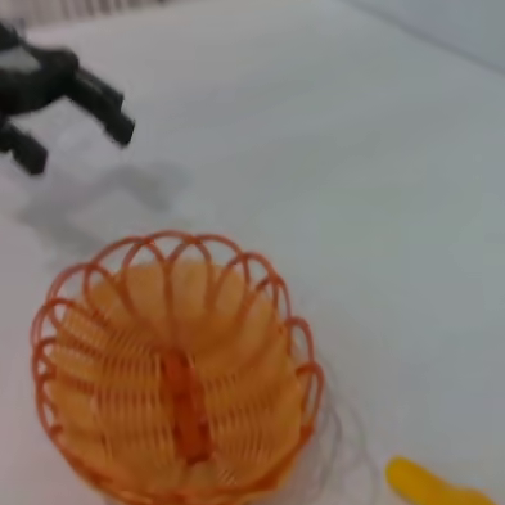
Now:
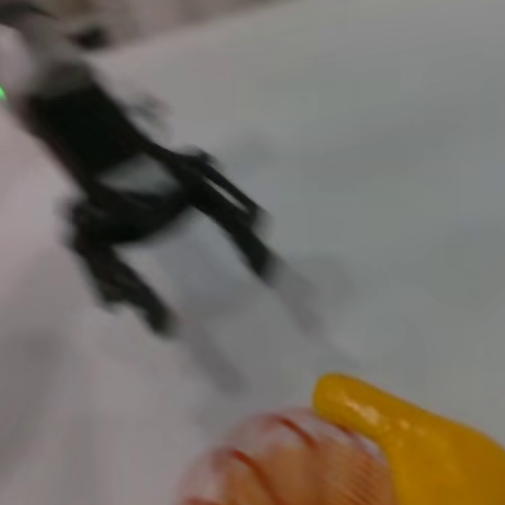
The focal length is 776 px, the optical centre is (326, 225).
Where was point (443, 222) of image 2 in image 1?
[249, 128]
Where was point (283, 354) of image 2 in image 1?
[108, 223]
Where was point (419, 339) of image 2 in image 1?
[232, 203]
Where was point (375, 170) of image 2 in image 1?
[185, 97]
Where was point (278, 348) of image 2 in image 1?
[102, 221]
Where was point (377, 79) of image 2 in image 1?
[182, 37]
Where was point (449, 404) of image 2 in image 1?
[260, 241]
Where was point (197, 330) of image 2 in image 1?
[21, 216]
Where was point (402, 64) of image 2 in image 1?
[205, 27]
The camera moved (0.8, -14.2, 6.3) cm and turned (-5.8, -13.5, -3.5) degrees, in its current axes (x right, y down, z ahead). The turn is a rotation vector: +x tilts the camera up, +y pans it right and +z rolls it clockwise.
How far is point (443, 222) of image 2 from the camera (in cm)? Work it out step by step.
In image 1: (249, 128)
Lens distortion: small
Without the rotation = (249, 128) rotated by (5.8, 13.5, 3.5) degrees = (442, 47)
Disparity in y = 47 - 222 = -175 px
Pixels from centre = 47 - 225 = -178 px
Depth = (focal length · move down - pixels from centre · move ahead) / disparity = (776 · (-14.2) - (-178) · 6.3) / (-175) = (-11019.2 - (-1121.4)) / (-175) = -9897.8 / (-175) = 56.6 cm
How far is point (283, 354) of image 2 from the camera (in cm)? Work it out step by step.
In image 1: (108, 223)
Lens distortion: small
Without the rotation = (108, 223) rotated by (5.8, 13.5, 3.5) degrees = (299, 138)
Disparity in y = 138 - 354 = -216 px
Pixels from centre = 138 - 225 = -87 px
Depth = (focal length · move down - pixels from centre · move ahead) / disparity = (776 · (-14.2) - (-87) · 6.3) / (-216) = (-11019.2 - (-548.1)) / (-216) = -10471.1 / (-216) = 48.5 cm
